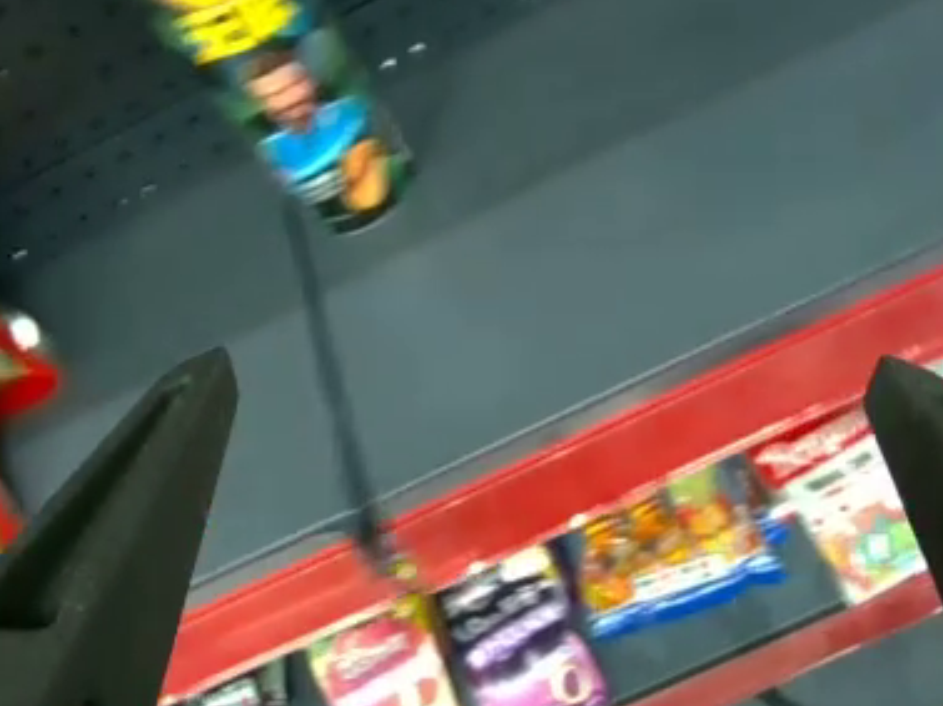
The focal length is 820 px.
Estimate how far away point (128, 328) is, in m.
0.481
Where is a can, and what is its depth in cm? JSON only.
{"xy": [250, 26], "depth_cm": 35.3}
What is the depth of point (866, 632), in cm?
66.7
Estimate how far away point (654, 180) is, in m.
0.396
